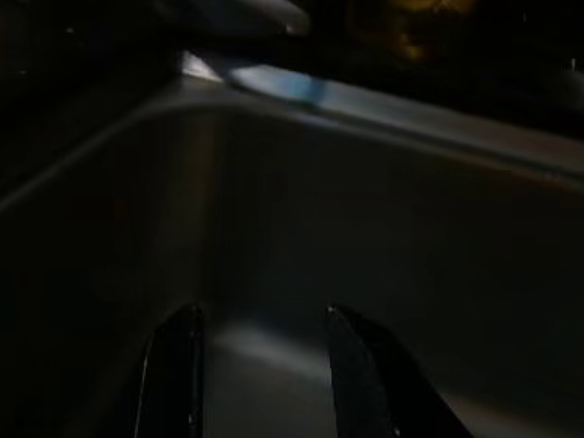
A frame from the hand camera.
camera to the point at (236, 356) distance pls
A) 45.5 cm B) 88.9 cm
A)
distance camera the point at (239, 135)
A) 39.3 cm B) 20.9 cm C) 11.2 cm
A)
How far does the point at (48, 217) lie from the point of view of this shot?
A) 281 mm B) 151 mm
A)
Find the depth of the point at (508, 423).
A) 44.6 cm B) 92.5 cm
A)
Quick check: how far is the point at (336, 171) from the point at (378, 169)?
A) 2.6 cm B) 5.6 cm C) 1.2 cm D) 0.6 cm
A)
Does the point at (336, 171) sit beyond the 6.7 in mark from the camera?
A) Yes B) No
A)
